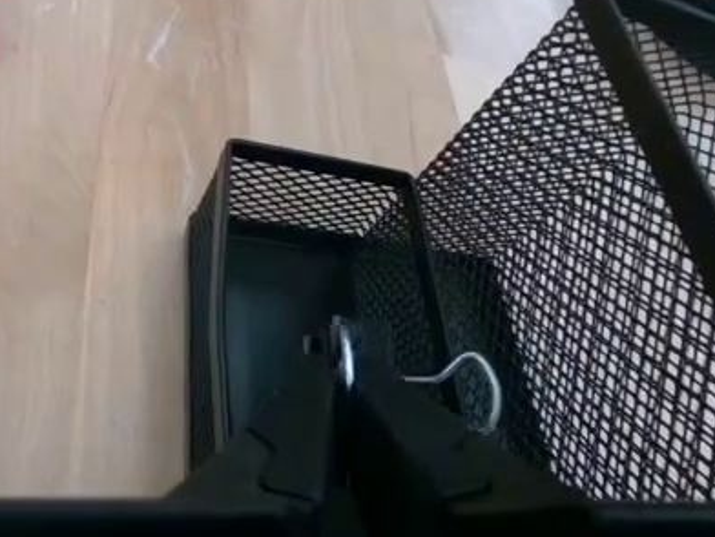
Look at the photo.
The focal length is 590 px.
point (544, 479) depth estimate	6.3 cm.
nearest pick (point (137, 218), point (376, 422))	Point (376, 422).
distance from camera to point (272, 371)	15.5 cm.
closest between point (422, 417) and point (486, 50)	Point (422, 417).
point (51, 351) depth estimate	12.9 cm.
